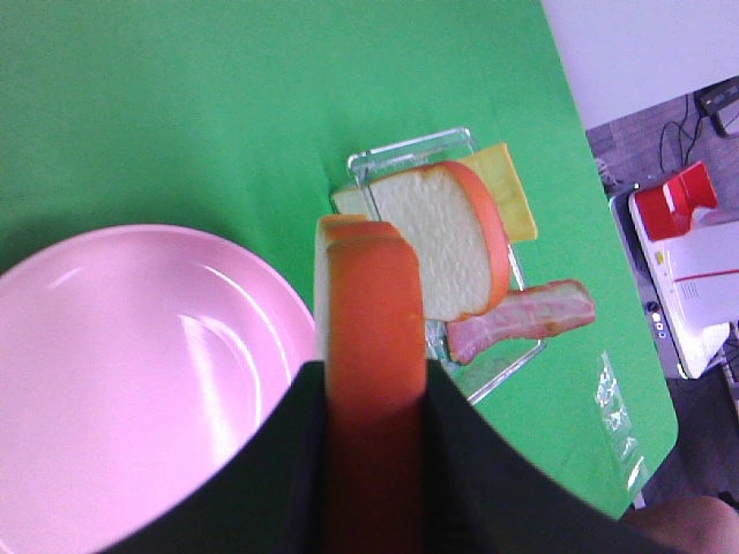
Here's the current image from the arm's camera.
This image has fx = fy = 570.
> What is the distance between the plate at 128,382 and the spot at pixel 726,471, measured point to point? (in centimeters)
It's about 280.8 cm.
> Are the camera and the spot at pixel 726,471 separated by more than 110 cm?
Yes
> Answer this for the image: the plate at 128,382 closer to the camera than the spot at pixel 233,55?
Yes
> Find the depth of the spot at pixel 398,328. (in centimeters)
I'd say 9.8 cm.
